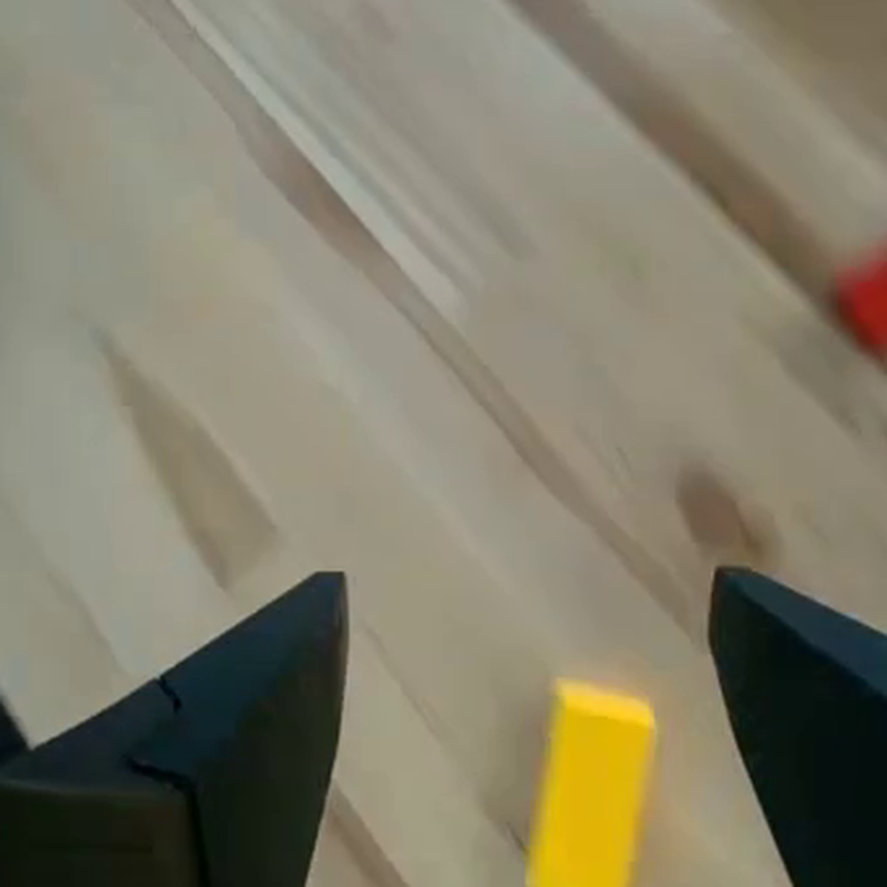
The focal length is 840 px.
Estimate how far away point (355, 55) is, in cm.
30.4
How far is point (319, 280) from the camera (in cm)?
30.3
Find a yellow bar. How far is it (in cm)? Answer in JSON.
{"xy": [601, 756], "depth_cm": 25.1}
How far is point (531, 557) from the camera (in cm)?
27.5
